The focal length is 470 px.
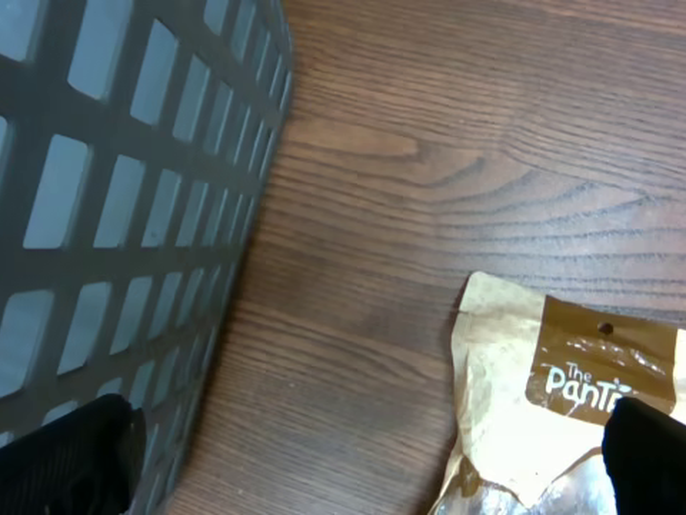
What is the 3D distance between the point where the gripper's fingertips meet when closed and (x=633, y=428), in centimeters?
5.3

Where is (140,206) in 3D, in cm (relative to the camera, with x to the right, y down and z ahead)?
(-6.6, -1.6, 15.3)

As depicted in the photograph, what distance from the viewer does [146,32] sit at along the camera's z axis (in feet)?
0.419

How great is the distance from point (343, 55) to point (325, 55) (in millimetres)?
12

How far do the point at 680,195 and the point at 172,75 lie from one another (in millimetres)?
263

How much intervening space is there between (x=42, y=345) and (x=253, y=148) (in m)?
0.151

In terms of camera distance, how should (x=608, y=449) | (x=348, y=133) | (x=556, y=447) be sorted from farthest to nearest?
(x=348, y=133), (x=556, y=447), (x=608, y=449)

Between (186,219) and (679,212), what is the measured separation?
25.7cm

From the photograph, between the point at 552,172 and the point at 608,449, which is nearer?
the point at 608,449

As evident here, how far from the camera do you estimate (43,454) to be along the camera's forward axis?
0.071m

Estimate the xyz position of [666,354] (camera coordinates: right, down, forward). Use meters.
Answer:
(0.171, 0.051, 0.236)

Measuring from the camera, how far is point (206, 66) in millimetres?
168

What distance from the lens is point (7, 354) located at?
113mm

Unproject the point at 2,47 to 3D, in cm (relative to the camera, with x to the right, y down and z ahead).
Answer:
(-6.4, -3.9, 8.8)

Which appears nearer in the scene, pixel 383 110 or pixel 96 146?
pixel 96 146

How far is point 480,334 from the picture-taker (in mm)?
250

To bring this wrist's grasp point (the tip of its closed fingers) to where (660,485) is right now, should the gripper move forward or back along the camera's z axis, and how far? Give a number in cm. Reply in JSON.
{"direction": "back", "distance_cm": 2.0}

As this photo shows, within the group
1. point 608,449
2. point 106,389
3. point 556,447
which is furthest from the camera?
point 556,447

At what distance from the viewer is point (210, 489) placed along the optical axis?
30.4 cm

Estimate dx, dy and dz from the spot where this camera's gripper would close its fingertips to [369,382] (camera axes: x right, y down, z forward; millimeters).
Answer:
(14, 42, 189)

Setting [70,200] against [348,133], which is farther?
[348,133]

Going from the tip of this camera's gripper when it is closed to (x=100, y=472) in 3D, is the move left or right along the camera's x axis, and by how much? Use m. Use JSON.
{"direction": "left", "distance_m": 0.046}

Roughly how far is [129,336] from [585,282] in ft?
0.767

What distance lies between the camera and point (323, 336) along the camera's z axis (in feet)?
0.949

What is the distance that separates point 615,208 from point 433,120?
0.115 meters

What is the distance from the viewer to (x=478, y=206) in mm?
271

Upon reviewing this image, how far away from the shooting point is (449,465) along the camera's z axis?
263mm
